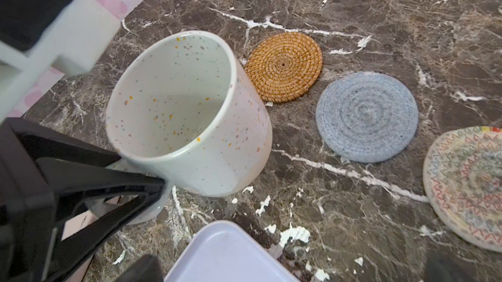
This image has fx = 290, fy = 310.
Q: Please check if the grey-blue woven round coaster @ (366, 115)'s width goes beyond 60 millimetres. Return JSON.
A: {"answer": true}
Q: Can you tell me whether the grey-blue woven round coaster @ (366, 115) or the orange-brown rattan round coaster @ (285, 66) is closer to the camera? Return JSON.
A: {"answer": "grey-blue woven round coaster"}
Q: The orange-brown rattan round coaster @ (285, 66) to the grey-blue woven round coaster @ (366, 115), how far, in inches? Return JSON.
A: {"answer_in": 4.9}
